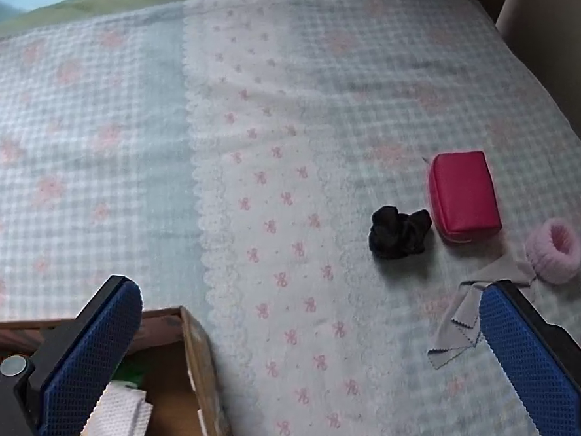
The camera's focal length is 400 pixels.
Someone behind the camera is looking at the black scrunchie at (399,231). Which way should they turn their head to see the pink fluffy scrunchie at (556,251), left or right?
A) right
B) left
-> A
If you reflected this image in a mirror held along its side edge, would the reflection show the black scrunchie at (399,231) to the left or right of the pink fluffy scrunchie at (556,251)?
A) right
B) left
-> A
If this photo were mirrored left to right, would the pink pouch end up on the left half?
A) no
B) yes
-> B
